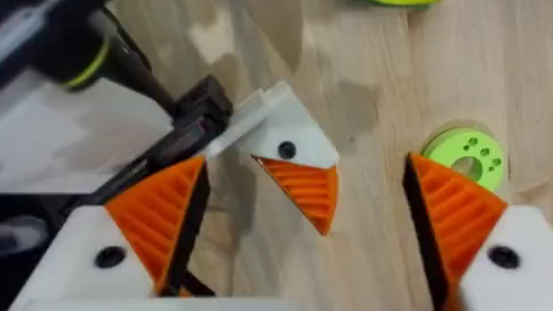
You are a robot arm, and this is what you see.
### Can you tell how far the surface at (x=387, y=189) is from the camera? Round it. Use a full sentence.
The camera is separated from the surface at (x=387, y=189) by 45 cm.

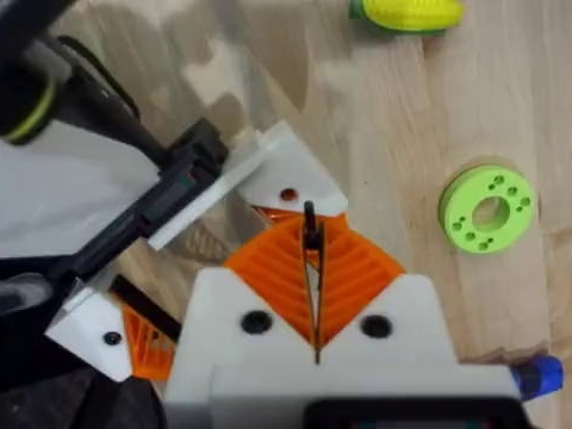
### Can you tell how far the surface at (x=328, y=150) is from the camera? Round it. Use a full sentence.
The camera is separated from the surface at (x=328, y=150) by 40 cm.

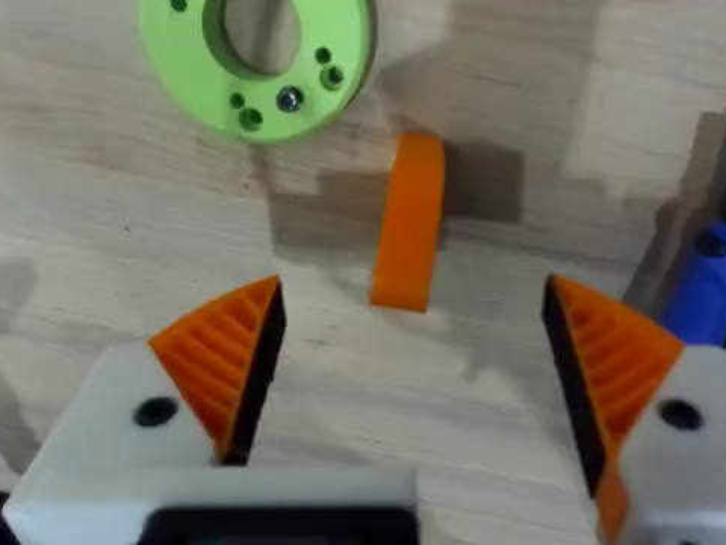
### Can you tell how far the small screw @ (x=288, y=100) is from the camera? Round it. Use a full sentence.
The camera is separated from the small screw @ (x=288, y=100) by 22 cm.

